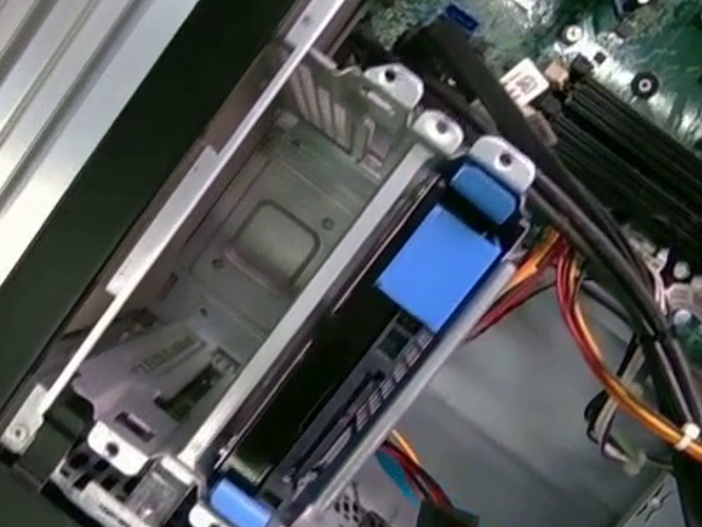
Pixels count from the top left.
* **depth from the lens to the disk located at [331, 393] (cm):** 18.5
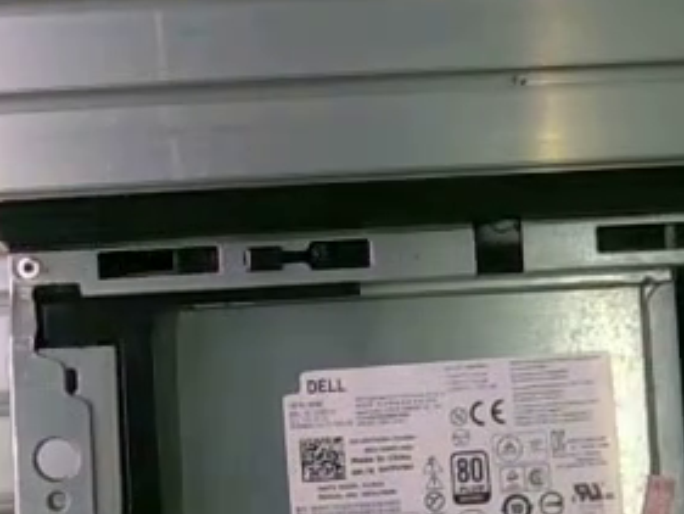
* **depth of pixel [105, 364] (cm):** 20.3
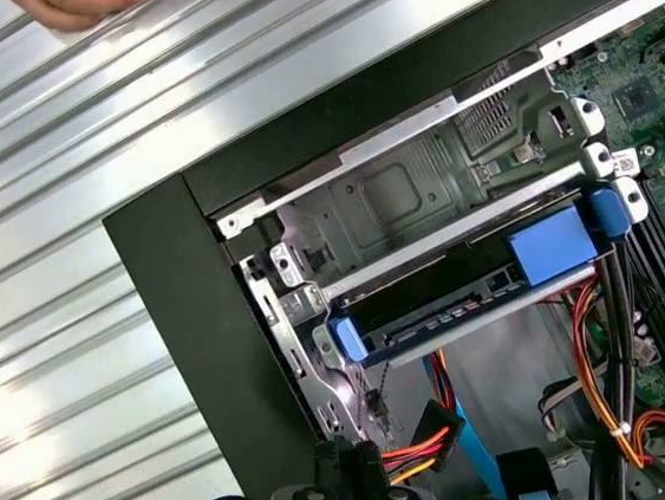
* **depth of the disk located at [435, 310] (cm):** 18.1
